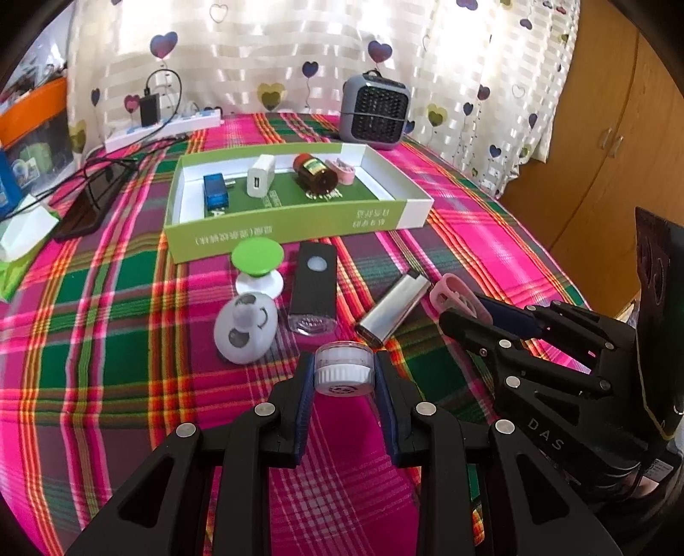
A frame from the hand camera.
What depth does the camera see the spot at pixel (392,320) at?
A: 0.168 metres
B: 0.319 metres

A

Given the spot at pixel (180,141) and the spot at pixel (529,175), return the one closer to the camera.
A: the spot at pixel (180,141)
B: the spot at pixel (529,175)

A

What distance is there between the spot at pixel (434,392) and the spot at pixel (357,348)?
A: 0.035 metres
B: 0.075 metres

B

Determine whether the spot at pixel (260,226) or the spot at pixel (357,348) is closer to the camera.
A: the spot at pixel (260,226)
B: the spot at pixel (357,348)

B

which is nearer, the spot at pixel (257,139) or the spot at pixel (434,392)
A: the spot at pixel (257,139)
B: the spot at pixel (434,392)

B

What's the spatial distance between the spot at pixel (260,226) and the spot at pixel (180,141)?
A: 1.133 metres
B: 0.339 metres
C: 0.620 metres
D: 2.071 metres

B

